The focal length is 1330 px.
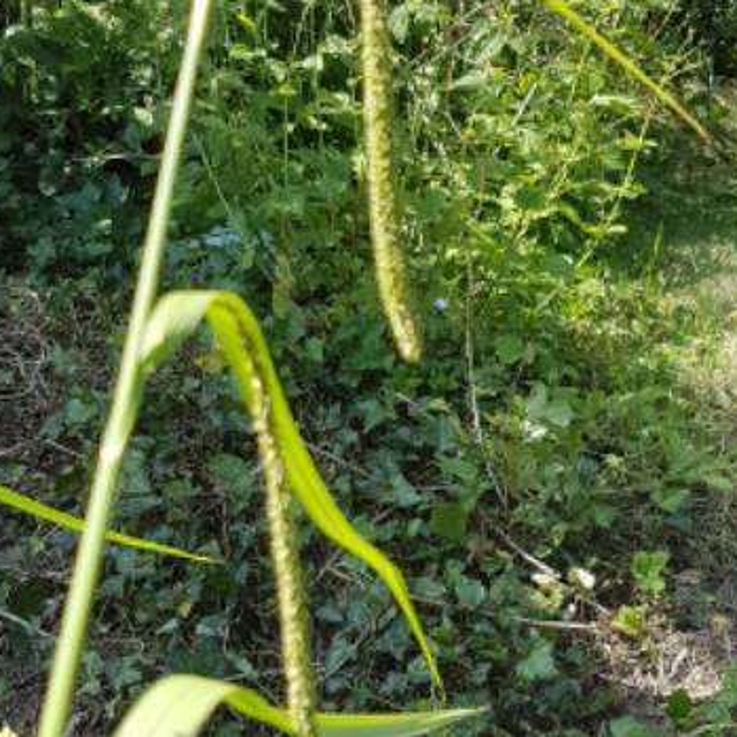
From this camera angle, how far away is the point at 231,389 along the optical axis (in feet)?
8.36

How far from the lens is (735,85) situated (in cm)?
603

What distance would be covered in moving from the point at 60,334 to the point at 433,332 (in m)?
0.76

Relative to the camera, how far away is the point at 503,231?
3.05m

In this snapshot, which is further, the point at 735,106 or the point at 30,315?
the point at 735,106

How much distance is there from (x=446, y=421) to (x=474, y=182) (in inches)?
29.3

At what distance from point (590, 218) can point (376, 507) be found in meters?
1.86

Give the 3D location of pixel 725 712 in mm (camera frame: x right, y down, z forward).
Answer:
(549, 530, 1981)

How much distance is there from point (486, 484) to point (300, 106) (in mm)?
1112

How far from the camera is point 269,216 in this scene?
2775 mm

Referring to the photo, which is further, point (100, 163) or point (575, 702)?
point (100, 163)

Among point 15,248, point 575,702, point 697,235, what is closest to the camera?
point 575,702

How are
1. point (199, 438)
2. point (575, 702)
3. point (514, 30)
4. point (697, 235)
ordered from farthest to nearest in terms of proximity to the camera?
point (697, 235) → point (514, 30) → point (199, 438) → point (575, 702)

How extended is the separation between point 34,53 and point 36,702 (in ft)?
5.02

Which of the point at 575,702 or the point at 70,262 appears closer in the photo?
the point at 575,702

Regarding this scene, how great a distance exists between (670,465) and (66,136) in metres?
1.61

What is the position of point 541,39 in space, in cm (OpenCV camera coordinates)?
(44, -83, 342)

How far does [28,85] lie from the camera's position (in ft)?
10.3

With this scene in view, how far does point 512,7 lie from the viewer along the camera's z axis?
3440 millimetres

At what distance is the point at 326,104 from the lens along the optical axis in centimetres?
307

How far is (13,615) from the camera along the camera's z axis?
2.21 meters

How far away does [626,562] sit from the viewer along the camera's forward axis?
2.38 m

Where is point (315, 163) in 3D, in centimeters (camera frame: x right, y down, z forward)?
(-11, -44, 296)
